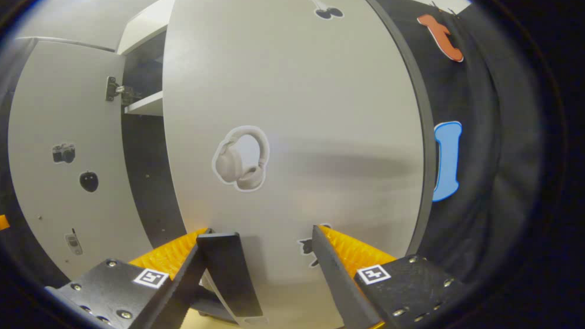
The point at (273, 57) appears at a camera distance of 132 millimetres.
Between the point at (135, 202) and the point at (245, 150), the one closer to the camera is the point at (245, 150).
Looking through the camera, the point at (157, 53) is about 272 millimetres away.
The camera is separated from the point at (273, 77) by 134 millimetres.
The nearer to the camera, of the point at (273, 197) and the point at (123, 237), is the point at (273, 197).
